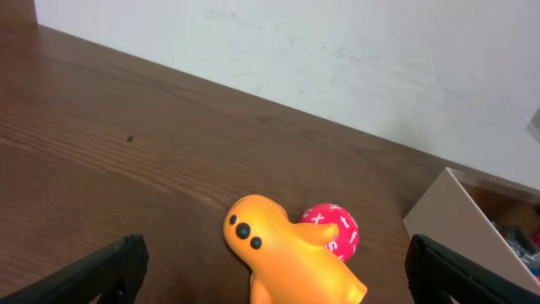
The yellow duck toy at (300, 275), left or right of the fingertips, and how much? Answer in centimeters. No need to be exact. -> 2 right
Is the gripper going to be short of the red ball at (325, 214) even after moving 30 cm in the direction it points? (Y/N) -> N
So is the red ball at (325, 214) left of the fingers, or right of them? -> right
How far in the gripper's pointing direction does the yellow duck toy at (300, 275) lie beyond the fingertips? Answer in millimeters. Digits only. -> 81
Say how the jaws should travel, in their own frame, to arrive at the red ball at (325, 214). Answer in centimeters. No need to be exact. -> 5 right; 10 down; 15 forward
